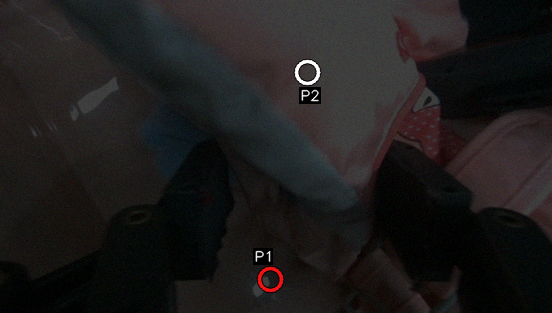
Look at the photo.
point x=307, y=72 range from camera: 3.4 inches
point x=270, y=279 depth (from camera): 6.1 inches
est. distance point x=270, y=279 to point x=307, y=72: 4.3 inches
